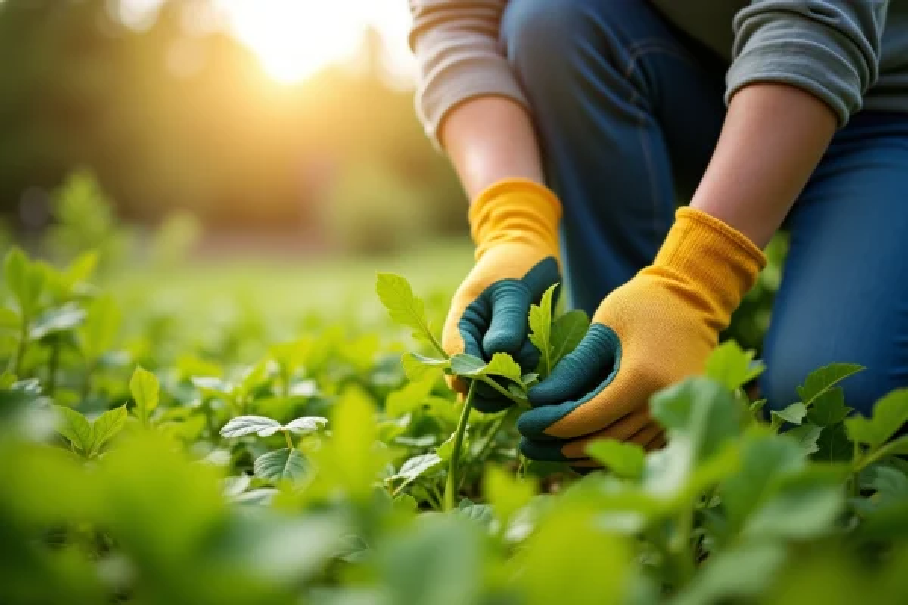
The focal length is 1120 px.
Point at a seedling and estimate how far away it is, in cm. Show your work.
Location: (475, 365)
Edges: (406, 353), (554, 365)
Size in pixels = sqrt((554 - 406)^2 + (365 - 353)^2) = 148 px
Actual size ≈ 10.5 cm
Depth = focal length * actual size / size in pixels = 1120 * 10.5 / 148 = 79.5 cm
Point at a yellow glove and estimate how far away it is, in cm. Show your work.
Location: (642, 344)
Edges: (539, 459), (739, 235)
Size in pixels = sqrt((739 - 539)^2 + (459 - 235)^2) = 300 px
Actual size ≈ 22.9 cm
Depth = focal length * actual size / size in pixels = 1120 * 22.9 / 300 = 85.5 cm
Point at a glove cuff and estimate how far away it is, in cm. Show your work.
Location: (708, 262)
Edges: (674, 226), (742, 297)
Size in pixels = sqrt((742 - 674)^2 + (297 - 226)^2) = 98 px
Actual size ≈ 7.9 cm
Depth = focal length * actual size / size in pixels = 1120 * 7.9 / 98 = 90.3 cm
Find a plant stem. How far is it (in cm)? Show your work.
Location: (457, 449)
Edges: (445, 510), (471, 381)
Size in pixels = sqrt((471 - 445)^2 + (510 - 381)^2) = 132 px
Actual size ≈ 8.7 cm
Depth = focal length * actual size / size in pixels = 1120 * 8.7 / 132 = 73.8 cm
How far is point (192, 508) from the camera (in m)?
0.497
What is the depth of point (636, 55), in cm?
114.2
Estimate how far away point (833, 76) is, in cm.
87.6
